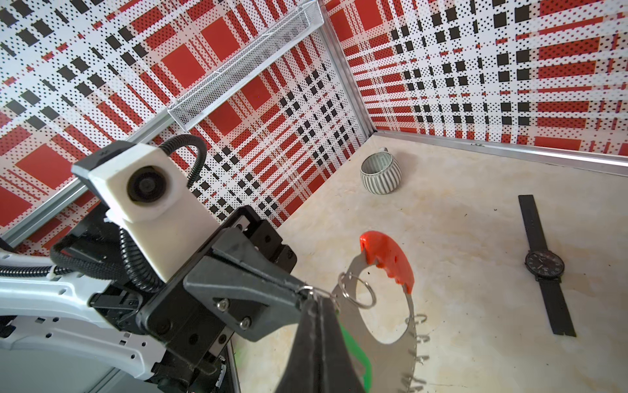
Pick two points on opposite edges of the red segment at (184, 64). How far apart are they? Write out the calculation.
True span ≈ 6.6 cm
Edge pixels: (173, 74), (194, 57)
Apparent span = √((194 − 173)² + (74 − 57)²) = 27 px
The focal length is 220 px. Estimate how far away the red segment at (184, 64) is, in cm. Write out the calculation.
Distance from the camera = focal length × true span ÷ apparent span = 220 × 6.6 ÷ 27 = 53.8 cm
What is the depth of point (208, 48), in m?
0.566
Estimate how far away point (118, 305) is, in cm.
22.9
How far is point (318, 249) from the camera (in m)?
0.580
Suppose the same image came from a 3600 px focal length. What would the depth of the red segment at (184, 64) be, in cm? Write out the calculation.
Distance from the camera = focal length × true span ÷ apparent span = 3600 × 6.6 ÷ 27 = 880.0 cm
